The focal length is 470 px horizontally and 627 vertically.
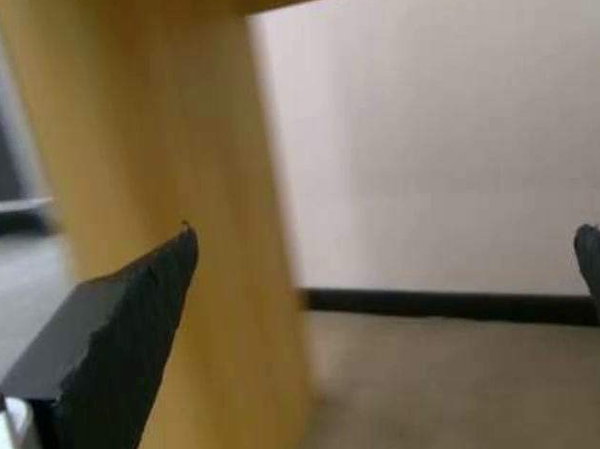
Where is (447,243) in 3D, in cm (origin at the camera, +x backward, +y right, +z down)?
(-97.0, 31.8, 3.0)

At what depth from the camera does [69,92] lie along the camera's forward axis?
454mm

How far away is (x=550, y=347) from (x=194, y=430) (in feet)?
2.246

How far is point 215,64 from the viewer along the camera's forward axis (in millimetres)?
624

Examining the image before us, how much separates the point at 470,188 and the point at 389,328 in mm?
302

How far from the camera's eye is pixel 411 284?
40.94 inches

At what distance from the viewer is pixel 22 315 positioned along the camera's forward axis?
1.597 metres

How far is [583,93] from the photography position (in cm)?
77.0

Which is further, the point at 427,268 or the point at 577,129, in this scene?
the point at 427,268

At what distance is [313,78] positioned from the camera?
100.1 centimetres

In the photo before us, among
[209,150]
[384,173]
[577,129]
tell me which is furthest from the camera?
[384,173]

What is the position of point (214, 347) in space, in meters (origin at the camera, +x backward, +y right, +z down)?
(-0.627, -0.111, 0.122)

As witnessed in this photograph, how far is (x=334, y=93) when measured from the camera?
3.248 feet

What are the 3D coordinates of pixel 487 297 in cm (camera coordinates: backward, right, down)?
(-96.2, 40.7, 11.7)

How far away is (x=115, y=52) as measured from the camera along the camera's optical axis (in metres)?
0.492

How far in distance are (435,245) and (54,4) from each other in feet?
2.524

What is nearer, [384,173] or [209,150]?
[209,150]

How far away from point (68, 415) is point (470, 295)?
3.261 ft

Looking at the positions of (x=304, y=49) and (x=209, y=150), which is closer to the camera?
(x=209, y=150)

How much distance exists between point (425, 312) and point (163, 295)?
99.0 centimetres

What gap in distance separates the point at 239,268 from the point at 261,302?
70 mm

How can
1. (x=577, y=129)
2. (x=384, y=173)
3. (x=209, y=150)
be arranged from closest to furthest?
(x=209, y=150) < (x=577, y=129) < (x=384, y=173)

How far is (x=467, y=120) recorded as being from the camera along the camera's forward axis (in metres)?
0.877
